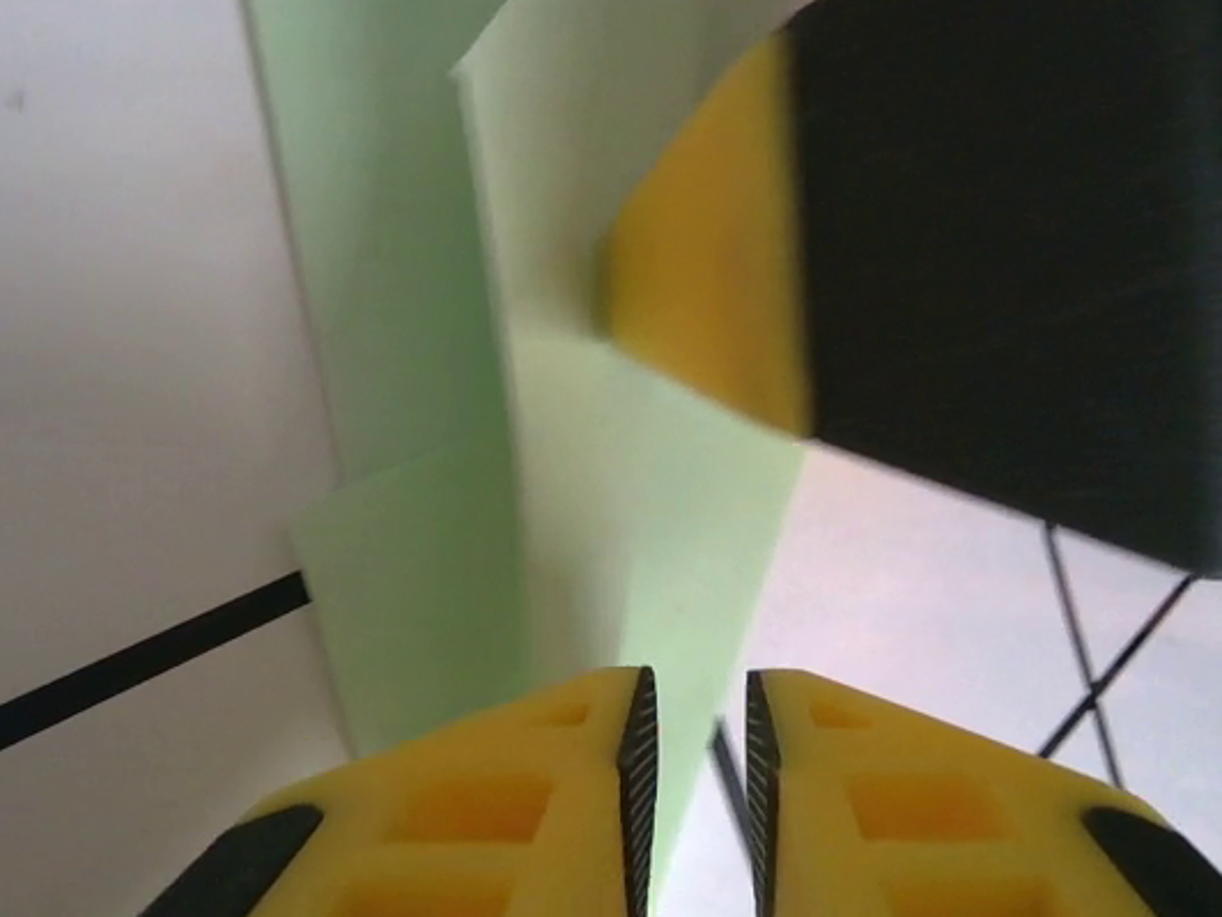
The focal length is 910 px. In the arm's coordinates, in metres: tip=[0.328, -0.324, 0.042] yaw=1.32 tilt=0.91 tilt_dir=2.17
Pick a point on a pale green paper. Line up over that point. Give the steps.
Pale green paper: at (655, 497)
Where the gripper would land: (533, 670)
Offset right in the picture ≈ 0.020 m
Offset up in the picture ≈ 0.024 m
Picture right, in the arm's axes = (cos(yaw), sin(yaw)) = (cos(1.32), sin(1.32)) = (0.248, 0.969)
Picture up, in the arm's axes = (-sin(yaw), cos(yaw)) = (-0.969, 0.248)
Move = offset right × picture right + offset up × picture up = 0.020 × (0.248, 0.969) + 0.024 × (-0.969, 0.248) = (-0.018, 0.025) m
New position = tip + move = (0.328, -0.324) + (-0.018, 0.025) = (0.310, -0.299) m
Length of the move = √((-0.018)² + 0.025²) = 0.031 m
Lined up before moving (within 0.02 m)? 0.031 ≥ 0.02, so no
